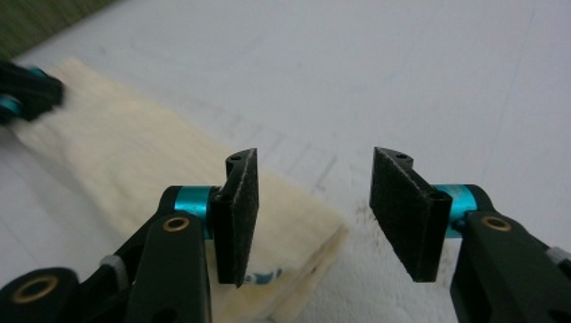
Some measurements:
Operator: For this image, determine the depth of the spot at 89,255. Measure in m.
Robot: 0.161 meters, roughly.
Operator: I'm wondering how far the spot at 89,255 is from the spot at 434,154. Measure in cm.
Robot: Close to 20.3 centimeters.
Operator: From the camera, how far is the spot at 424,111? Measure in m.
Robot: Maybe 0.191 meters.
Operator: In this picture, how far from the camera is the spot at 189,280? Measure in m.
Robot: The camera is 0.050 meters from the spot at 189,280.
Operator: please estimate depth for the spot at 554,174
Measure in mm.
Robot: It's about 151 millimeters away.
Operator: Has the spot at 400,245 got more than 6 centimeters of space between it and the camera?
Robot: Yes.
